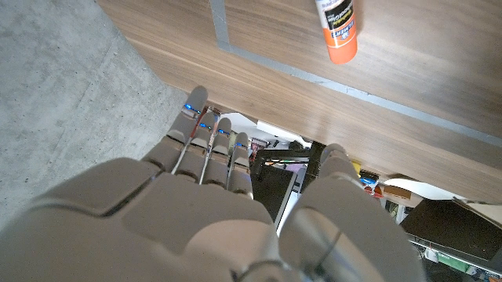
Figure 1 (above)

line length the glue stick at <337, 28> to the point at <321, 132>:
31 centimetres
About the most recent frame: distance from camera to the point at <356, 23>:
17 centimetres
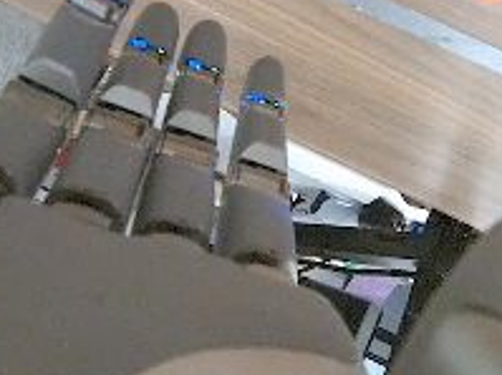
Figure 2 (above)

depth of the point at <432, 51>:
27 centimetres
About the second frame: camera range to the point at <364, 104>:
37 centimetres
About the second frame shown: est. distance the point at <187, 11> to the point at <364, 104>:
13 centimetres
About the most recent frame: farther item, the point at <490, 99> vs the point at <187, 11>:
the point at <187, 11>
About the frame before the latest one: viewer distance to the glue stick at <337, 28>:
15 centimetres
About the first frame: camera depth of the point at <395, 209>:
190 centimetres
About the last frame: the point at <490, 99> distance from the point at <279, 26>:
12 centimetres
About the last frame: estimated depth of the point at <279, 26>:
32 centimetres
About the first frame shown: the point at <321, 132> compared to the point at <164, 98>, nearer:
the point at <321, 132>
